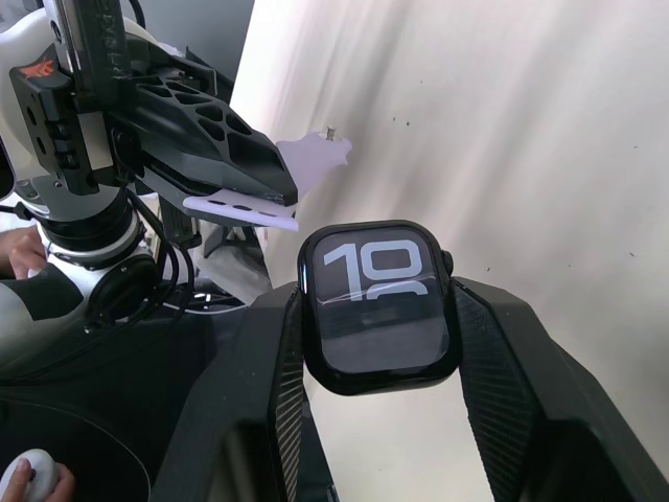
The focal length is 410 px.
Give me the depth of pixel 534,115. Give it in cm. -> 14.3 cm
From where this photo was taken, how far away is pixel 415,206 in cm? -> 20.0 cm
What's the camera depth reading for pixel 424,29 in cm? -> 21.1 cm
which one closer to camera, pixel 633,334 or pixel 157,80? -> pixel 633,334
